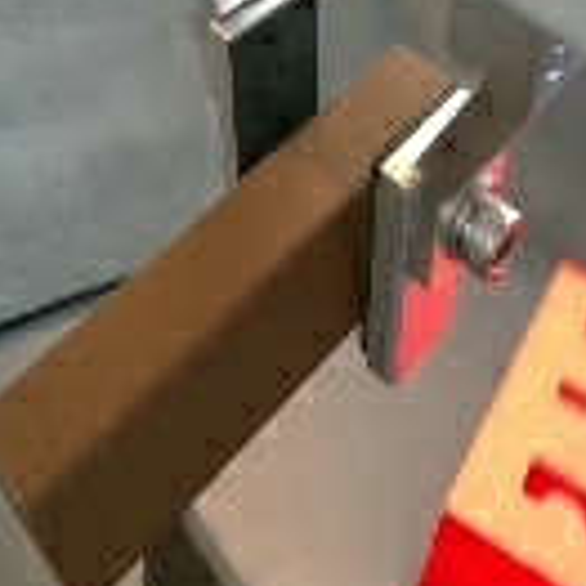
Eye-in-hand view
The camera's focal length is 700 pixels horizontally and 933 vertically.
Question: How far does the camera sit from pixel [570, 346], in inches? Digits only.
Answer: 15.7

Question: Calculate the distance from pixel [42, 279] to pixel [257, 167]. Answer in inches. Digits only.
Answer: 11.9

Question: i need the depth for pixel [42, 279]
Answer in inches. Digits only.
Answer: 16.1

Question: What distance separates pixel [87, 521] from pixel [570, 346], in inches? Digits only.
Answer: 13.4

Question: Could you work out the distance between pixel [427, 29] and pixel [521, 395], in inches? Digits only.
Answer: 14.0

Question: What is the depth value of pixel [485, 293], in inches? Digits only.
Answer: 20.8

